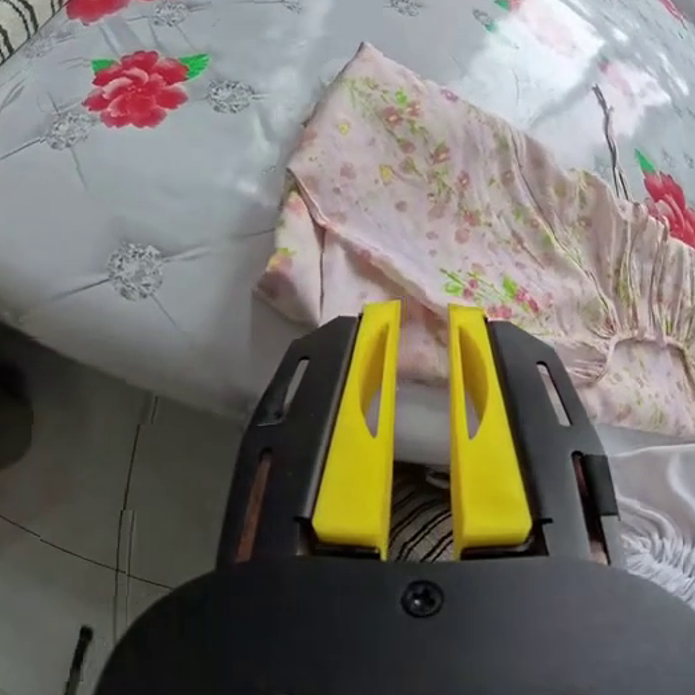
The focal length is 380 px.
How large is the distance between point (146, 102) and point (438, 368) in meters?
0.257

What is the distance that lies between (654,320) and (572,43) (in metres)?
0.401

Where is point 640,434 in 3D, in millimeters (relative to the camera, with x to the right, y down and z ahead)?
(273, 92, 282)

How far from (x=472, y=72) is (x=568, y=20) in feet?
1.040

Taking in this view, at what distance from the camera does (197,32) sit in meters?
0.213

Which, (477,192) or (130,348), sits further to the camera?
(477,192)

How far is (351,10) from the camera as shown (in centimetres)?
25.1

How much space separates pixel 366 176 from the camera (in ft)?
0.698

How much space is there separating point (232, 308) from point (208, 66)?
17.7 centimetres

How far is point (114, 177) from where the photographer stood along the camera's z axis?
0.624 ft

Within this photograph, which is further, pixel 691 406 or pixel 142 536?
pixel 142 536

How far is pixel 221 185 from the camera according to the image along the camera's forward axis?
0.684ft

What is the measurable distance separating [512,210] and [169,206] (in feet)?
0.805

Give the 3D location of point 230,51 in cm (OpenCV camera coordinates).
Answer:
(-9.7, -20.9, 22.0)

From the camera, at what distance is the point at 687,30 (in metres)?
0.635

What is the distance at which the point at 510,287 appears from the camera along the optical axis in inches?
10.02

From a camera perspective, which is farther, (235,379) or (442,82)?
(442,82)

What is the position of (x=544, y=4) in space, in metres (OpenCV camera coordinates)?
(0.258, -0.494, 0.344)

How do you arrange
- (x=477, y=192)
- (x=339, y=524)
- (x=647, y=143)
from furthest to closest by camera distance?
1. (x=647, y=143)
2. (x=477, y=192)
3. (x=339, y=524)

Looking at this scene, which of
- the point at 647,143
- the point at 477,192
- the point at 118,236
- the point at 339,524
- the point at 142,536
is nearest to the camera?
the point at 339,524

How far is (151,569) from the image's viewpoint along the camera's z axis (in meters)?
0.787

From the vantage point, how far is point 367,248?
0.674 ft

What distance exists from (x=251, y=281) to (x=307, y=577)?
175 millimetres
